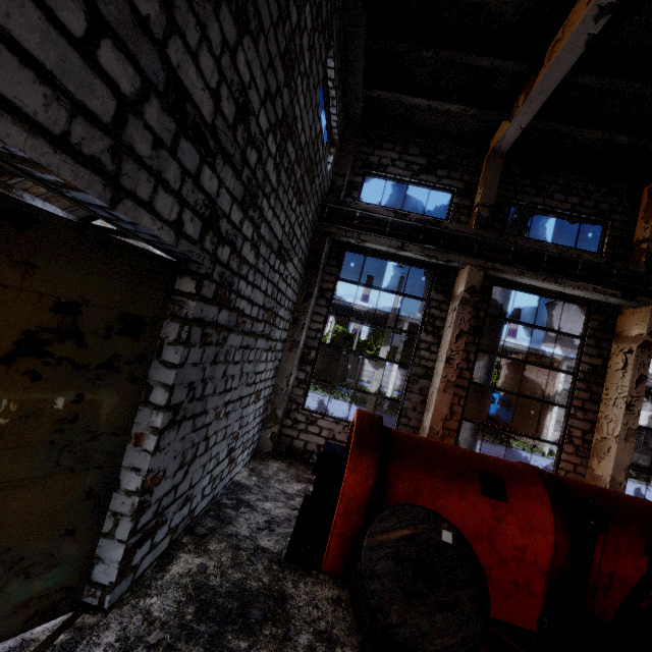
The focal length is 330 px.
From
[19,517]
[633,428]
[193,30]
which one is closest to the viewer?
[193,30]

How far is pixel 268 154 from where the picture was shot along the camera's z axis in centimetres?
460

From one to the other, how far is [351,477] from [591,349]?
8457 mm

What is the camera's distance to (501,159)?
9.40m

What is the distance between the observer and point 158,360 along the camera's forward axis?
143 inches

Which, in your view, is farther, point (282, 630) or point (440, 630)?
point (282, 630)

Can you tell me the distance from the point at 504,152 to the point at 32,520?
12.2 meters

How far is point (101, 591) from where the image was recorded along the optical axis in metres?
3.46

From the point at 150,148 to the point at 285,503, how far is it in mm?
6731

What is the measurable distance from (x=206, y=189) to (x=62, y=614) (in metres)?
4.58

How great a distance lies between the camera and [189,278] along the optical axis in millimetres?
3688

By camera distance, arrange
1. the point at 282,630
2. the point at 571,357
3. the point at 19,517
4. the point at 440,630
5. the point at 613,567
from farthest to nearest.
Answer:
the point at 571,357
the point at 613,567
the point at 282,630
the point at 440,630
the point at 19,517

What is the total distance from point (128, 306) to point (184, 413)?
1.51m

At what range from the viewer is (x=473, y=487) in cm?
523

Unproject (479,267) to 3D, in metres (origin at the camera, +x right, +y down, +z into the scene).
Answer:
(4.09, -1.56, 8.69)

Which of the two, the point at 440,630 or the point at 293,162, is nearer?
the point at 440,630

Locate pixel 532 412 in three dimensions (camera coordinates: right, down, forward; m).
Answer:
(19.10, 7.97, 30.19)

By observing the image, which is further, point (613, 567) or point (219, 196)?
point (613, 567)

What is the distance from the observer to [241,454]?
24.4ft

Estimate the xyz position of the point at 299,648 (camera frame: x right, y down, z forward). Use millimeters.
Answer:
(-309, 3694, 3734)

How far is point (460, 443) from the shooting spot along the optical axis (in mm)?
10352

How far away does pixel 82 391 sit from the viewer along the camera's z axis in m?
3.13

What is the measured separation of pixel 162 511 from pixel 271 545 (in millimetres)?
2097
